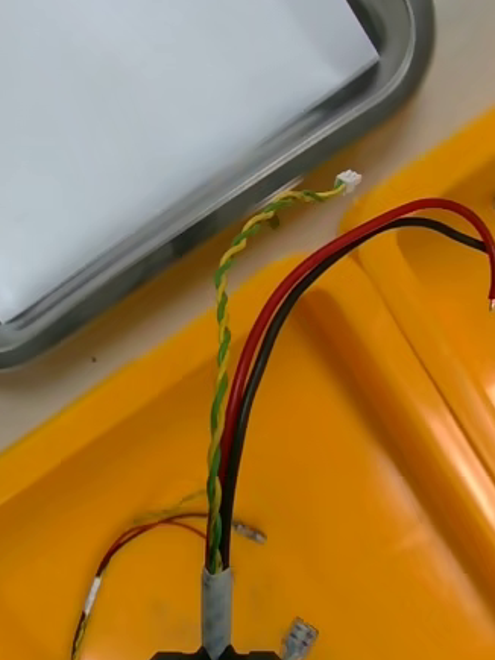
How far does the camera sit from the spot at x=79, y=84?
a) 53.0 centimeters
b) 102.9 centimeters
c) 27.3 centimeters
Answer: c)
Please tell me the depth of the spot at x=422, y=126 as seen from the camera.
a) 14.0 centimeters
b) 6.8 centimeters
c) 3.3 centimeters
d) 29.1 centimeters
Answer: d)
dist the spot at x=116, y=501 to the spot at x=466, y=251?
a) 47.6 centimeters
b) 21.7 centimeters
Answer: b)
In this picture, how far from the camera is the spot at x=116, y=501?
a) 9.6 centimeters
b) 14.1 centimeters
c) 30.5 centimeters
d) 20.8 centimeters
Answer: c)
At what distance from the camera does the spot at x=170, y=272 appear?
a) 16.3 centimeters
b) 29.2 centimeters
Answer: b)
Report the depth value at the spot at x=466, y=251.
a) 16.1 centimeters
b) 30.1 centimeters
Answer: b)
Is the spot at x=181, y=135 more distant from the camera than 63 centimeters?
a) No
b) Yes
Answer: a)
